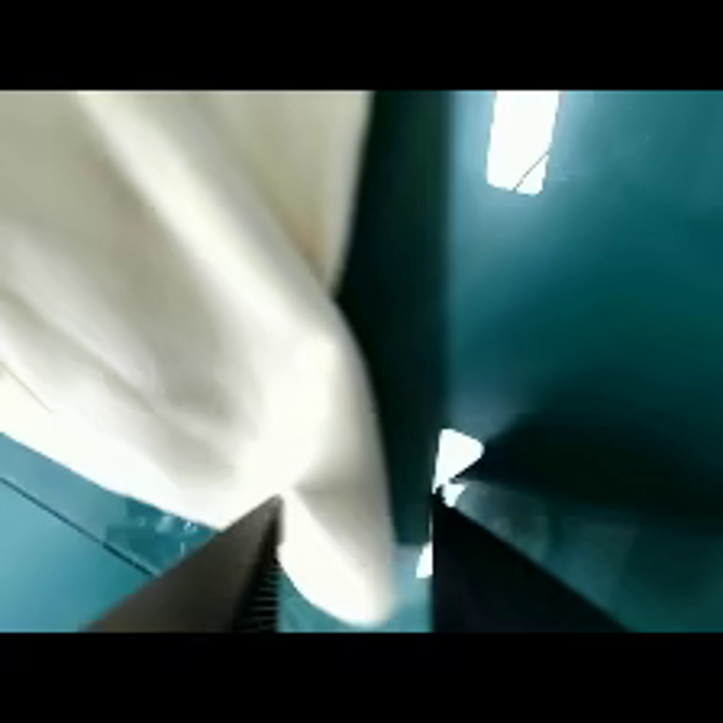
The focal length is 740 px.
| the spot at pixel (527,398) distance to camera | 127 millimetres |
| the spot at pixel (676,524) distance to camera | 123 millimetres |
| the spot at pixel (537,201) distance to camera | 107 millimetres |
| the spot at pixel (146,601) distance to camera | 112 millimetres |
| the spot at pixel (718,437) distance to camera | 111 millimetres |
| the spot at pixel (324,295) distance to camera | 131 millimetres |
